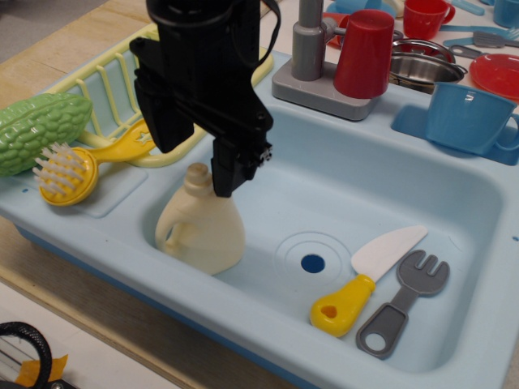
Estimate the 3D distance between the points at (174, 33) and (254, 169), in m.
0.093
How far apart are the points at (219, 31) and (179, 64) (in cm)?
2.6
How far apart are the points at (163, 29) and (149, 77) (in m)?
0.052
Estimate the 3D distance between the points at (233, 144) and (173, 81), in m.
0.046
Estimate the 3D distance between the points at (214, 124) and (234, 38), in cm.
4.6
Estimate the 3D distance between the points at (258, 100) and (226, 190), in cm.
5.8
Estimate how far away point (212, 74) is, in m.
0.245
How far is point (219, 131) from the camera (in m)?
0.265
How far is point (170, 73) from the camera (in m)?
0.253
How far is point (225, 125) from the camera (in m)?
0.264
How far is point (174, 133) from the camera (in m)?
0.313
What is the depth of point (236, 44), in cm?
24.6
